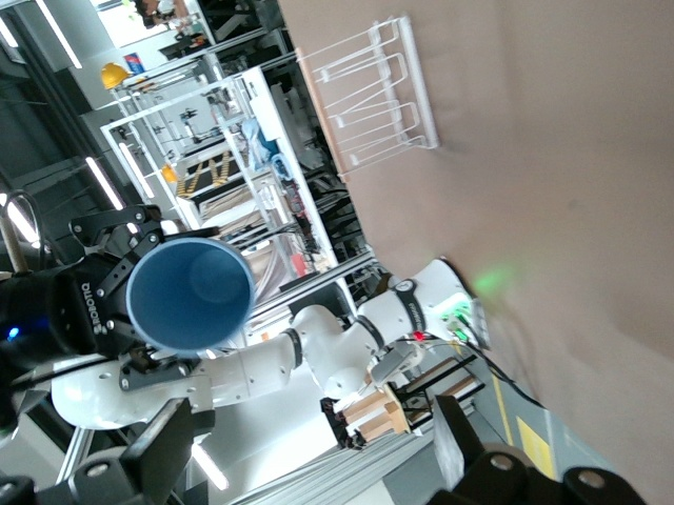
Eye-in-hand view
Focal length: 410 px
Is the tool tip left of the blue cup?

No.

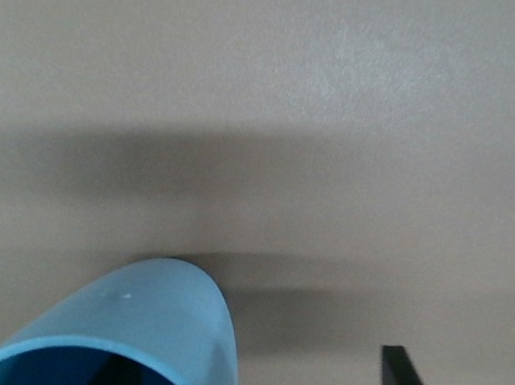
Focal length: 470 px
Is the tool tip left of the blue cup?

No.

